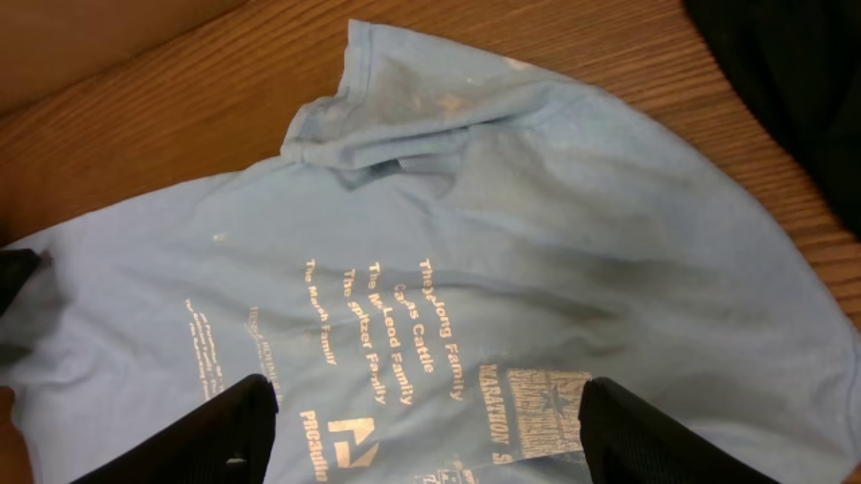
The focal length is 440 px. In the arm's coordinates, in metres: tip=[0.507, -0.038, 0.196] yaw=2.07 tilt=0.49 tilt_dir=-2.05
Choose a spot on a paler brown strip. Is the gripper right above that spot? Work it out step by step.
Paler brown strip: pixel (81, 42)
Where the gripper would land: (516, 285)
Gap right in the picture ~ -0.355 m
Gap up in the picture ~ 0.191 m
Picture right, in the arm's axes = (cos(yaw), sin(yaw)) = (cos(2.07), sin(2.07)) = (-0.479, 0.878)
Picture up, in the arm's axes = (-sin(yaw), cos(yaw)) = (-0.878, -0.479)
Move = gap right * picture right + gap up * picture up = -0.355 * (-0.479, 0.878) + 0.191 * (-0.878, -0.479) = (0.002, -0.403) m
Goal = tip + move = (0.507, -0.038) + (0.002, -0.403) = (0.509, -0.441) m
Length of the move = sqrt(0.002**2 + (-0.403)**2) = 0.403 m
Lined up (within 0.02 m)? 0.403 >= 0.02, so no
